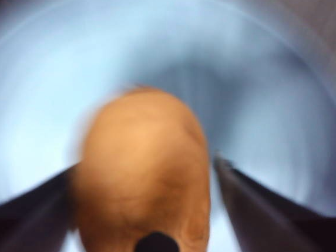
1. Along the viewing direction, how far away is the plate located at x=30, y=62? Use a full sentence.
From the lens, the plate located at x=30, y=62 is about 0.128 meters away.
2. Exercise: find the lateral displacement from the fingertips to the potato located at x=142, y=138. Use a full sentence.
Centering the tool tip on the potato located at x=142, y=138 calls for a sideways translation of 0.004 meters to the left.
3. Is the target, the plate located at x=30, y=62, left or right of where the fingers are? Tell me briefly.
The plate located at x=30, y=62 lies to the gripper's left.
